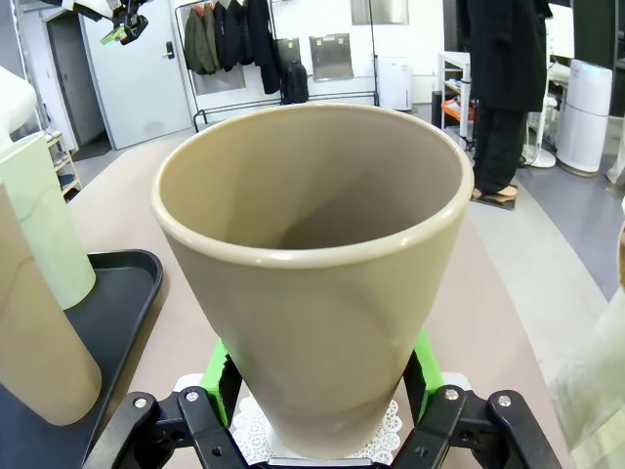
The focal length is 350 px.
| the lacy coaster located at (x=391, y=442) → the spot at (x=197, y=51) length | 3.755 m |
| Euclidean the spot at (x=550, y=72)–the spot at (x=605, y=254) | 1.620 m |
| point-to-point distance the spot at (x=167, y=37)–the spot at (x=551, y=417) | 4.192 m |
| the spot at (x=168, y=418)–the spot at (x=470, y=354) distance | 0.189 m |
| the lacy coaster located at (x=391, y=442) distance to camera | 0.170 m |
